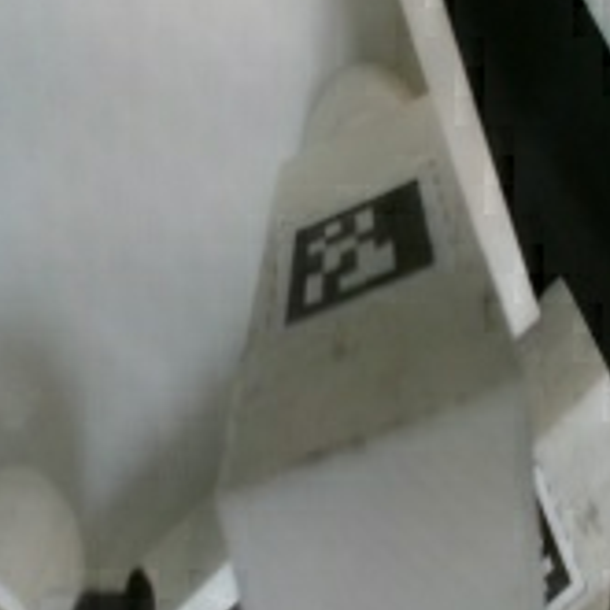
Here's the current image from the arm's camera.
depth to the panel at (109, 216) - 5.9 inches
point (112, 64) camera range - 5.6 inches
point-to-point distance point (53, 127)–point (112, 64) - 0.7 inches
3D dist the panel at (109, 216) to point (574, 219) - 4.6 inches
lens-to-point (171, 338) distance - 6.2 inches
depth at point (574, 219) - 5.7 inches
